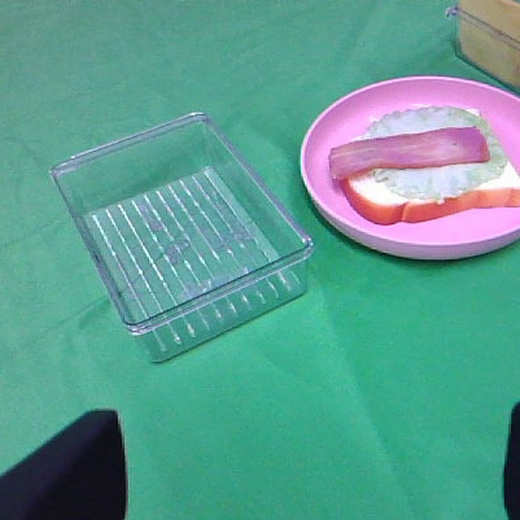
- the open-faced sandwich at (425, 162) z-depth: 0.506 m.
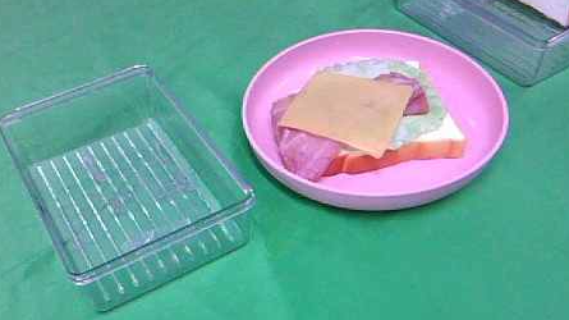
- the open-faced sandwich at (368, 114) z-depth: 0.503 m.
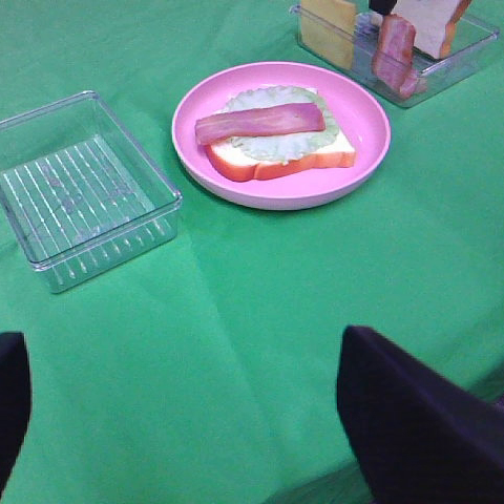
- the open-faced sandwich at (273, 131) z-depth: 0.506 m.
